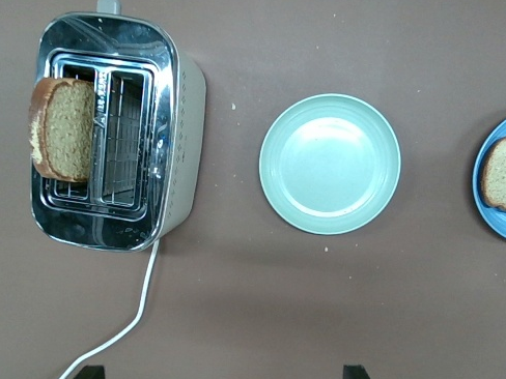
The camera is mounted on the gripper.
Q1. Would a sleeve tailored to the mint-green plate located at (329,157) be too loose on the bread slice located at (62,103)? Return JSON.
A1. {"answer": "yes"}

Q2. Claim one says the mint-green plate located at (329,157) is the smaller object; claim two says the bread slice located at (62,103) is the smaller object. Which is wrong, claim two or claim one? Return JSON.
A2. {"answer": "claim one"}

